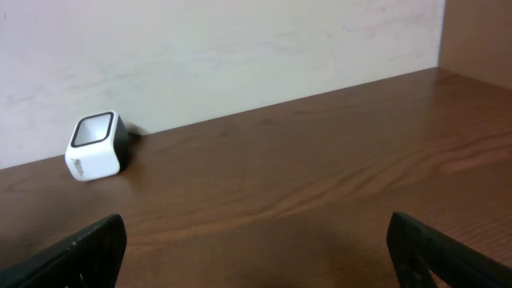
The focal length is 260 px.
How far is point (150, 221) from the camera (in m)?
0.351
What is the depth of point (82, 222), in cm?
37.8
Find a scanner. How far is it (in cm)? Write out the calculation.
Location: (94, 146)
Endpoints: (65, 154), (129, 138)
Size in pixels = √((129 - 65)² + (154 - 138)²) = 66 px
Physical size ≈ 11.6 cm
Depth = focal length × physical size / size in pixels = 260 × 11.6 / 66 = 45.7 cm
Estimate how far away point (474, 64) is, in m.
0.513
